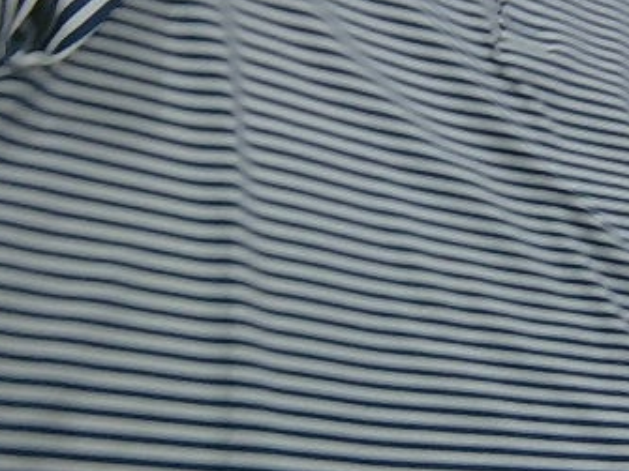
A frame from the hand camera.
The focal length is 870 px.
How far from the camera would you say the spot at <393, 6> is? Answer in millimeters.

331 mm.

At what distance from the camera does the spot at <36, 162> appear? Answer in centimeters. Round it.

25 cm.

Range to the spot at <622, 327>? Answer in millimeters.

342 mm.

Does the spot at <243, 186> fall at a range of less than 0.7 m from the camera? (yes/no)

Yes.

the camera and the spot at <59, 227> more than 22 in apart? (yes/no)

No.

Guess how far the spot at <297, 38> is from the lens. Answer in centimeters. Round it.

31 cm.

